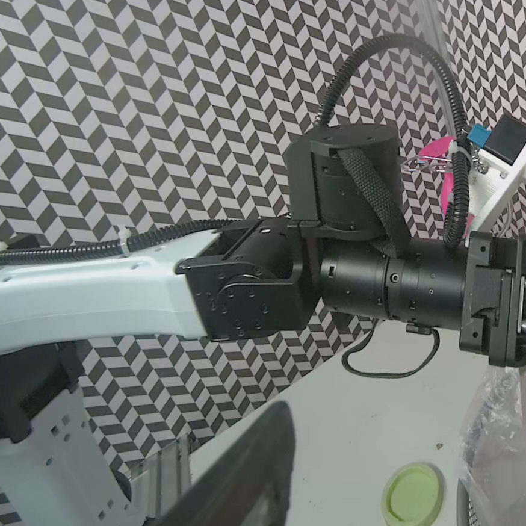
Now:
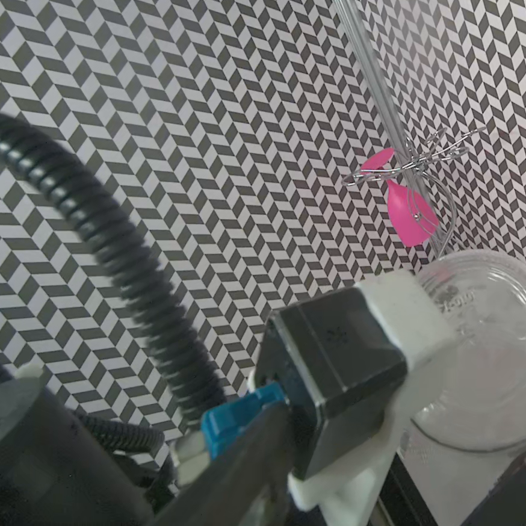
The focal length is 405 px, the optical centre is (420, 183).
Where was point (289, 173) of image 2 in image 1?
hidden
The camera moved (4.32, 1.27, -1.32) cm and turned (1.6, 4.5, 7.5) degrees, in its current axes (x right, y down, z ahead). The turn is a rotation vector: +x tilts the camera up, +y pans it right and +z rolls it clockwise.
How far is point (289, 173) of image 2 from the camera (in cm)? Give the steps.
Match in image 1: hidden, so can't triangulate
Depth ≈ 80.8 cm
